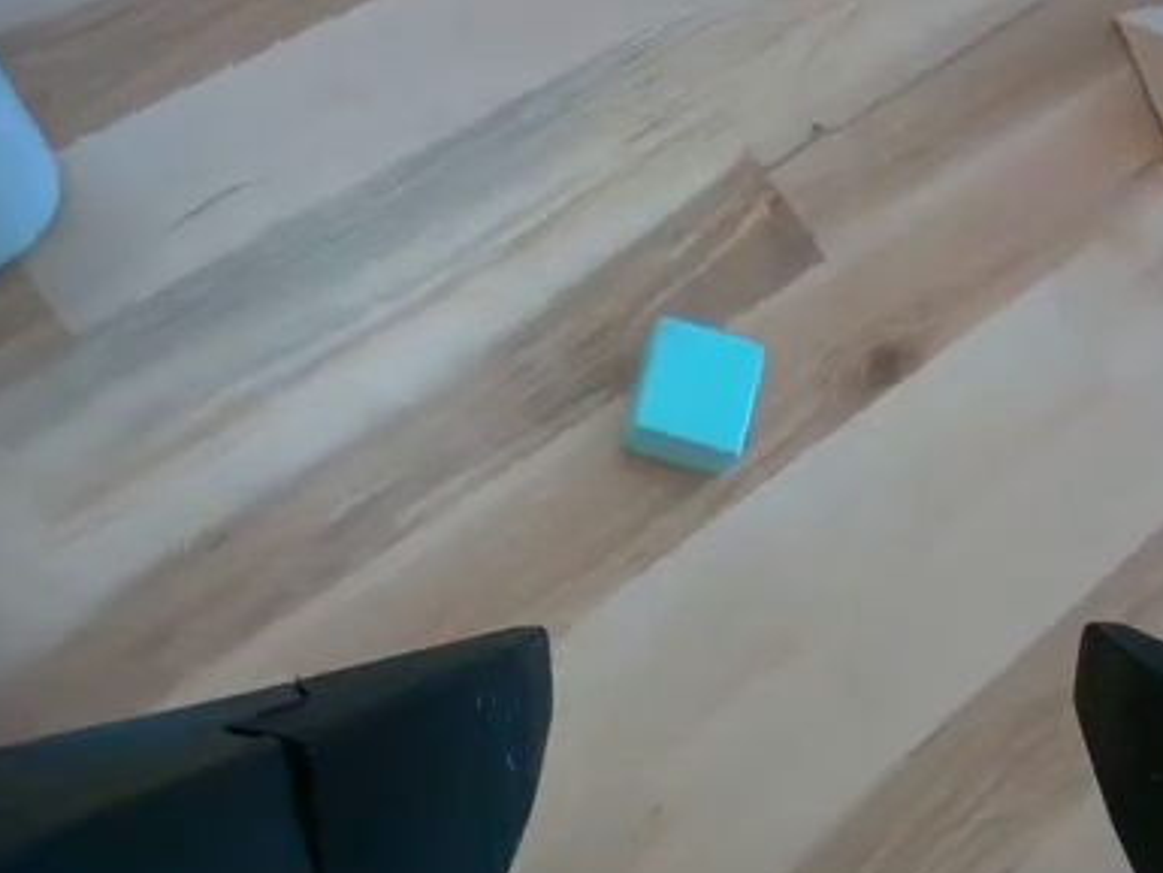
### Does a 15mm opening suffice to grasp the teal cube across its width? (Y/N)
N

